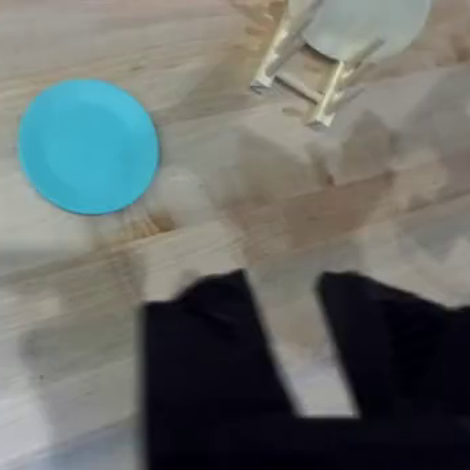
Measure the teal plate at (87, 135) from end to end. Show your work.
Real size ≈ 11.4 cm
Edges: (19, 146), (158, 146)
Apparent size = 158 − 19 = 139 px
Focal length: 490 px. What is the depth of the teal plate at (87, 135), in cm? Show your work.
Depth = focal length × real size / apparent size = 490 × 11.4 / 139 = 40.2 cm
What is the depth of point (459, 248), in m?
0.500
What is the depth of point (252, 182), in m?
0.446
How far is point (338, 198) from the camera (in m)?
0.467
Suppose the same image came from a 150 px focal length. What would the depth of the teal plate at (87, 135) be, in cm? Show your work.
Depth = focal length × real size / apparent size = 150 × 11.4 / 139 = 12.3 cm
